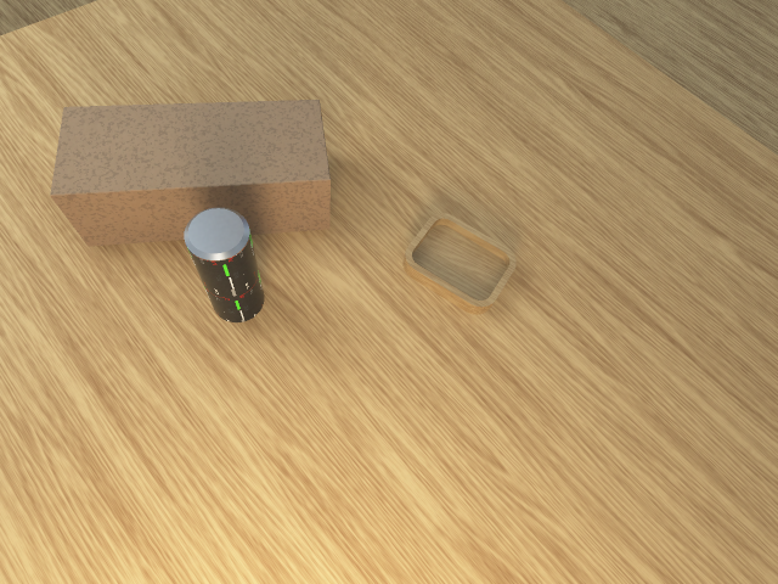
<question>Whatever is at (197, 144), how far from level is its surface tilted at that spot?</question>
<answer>0 deg</answer>
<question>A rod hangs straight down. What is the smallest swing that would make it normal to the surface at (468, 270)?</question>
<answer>0 deg</answer>
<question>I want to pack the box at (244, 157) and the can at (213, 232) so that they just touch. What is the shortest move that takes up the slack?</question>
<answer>6 centimetres</answer>
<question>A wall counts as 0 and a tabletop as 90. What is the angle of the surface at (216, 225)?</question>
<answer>90 deg</answer>
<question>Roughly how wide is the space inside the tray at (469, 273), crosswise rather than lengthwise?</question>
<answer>7 centimetres</answer>
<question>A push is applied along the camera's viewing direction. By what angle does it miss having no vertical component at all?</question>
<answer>62 deg</answer>
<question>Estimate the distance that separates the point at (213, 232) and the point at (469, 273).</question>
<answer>29 centimetres</answer>
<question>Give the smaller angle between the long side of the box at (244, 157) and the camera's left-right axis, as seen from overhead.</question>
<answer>9 deg</answer>
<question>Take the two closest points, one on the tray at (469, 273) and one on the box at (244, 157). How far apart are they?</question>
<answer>9 centimetres</answer>
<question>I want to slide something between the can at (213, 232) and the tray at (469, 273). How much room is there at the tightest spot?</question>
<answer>16 centimetres</answer>
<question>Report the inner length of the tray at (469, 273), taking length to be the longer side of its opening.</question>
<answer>10 centimetres</answer>
